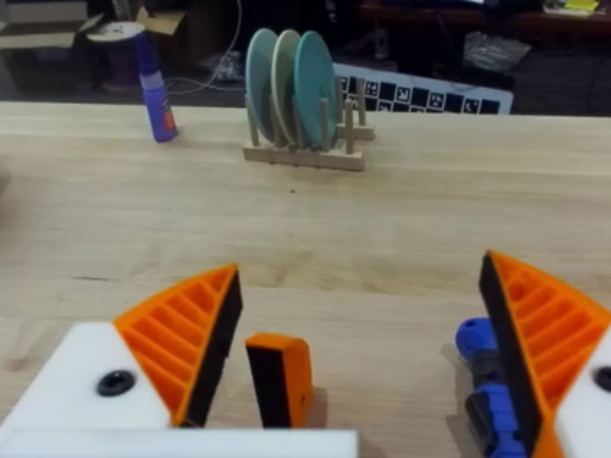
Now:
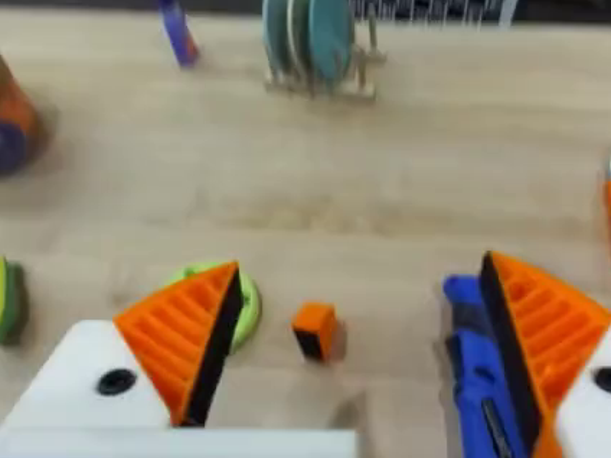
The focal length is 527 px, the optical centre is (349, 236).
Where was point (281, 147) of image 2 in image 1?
[257, 207]
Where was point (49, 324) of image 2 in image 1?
out of view
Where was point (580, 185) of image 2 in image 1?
[605, 242]
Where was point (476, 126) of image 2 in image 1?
[477, 190]
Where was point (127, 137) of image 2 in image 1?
[81, 199]
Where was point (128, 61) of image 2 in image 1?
[101, 138]
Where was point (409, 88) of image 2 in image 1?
[401, 160]
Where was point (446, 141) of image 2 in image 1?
[444, 203]
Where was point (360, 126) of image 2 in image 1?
[348, 189]
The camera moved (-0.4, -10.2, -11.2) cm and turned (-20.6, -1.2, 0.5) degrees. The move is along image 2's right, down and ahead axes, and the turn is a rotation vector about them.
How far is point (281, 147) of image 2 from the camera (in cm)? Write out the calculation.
In image 1: (257, 207)
Lens distortion: small
Corrected for the turn = (257, 207) rotated by (20.6, 1.2, -0.5) degrees = (260, 5)
Parallax in y = 5 - 147 = -142 px
Pixels from centre = 5 - 236 = -231 px
Depth = (focal length * move down - pixels from centre * move ahead) / parallax = (527 * (-10.2) - (-231) * (-11.2)) / (-142) = (-5375.4 - 2587.2) / (-142) = -7962.6 / (-142) = 56.1 cm
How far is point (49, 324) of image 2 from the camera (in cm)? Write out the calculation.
In image 1: out of view, so can't triangulate
Depth by eye: about 47.5 cm
